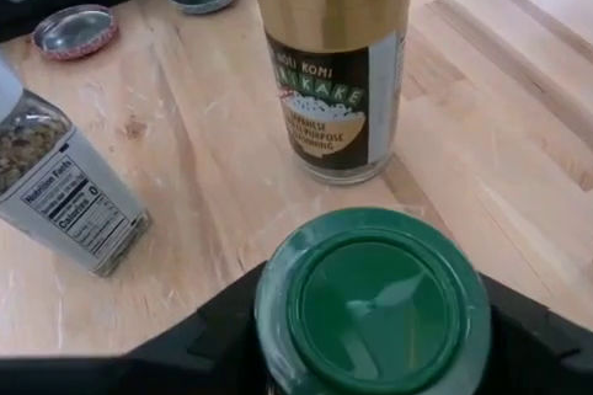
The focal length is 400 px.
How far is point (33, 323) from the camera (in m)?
0.194
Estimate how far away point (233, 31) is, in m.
0.300
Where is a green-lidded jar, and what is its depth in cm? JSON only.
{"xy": [372, 308], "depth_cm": 7.2}
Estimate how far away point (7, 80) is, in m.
0.130
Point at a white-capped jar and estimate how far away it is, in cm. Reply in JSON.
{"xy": [14, 154], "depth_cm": 13.9}
